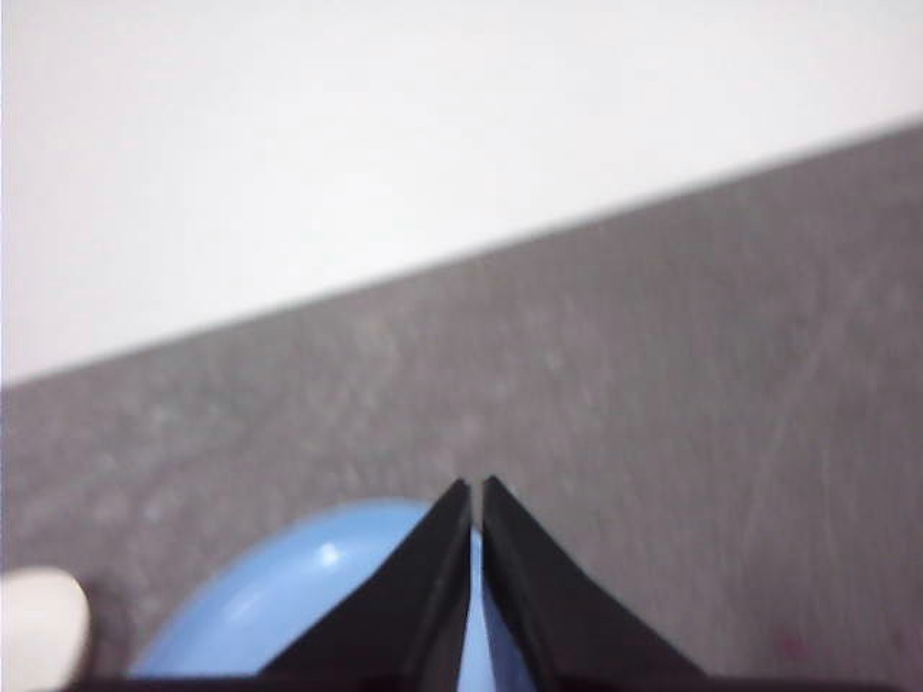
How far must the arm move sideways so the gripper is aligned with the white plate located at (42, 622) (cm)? Left 26.7 cm
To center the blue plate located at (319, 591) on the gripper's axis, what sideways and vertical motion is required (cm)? Left 8.4 cm, down 18.2 cm
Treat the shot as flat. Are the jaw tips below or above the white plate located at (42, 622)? Above
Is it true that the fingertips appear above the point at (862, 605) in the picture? Yes
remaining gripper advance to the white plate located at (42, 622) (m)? 0.209 m
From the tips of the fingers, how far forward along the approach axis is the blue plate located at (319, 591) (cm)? 17.8 cm
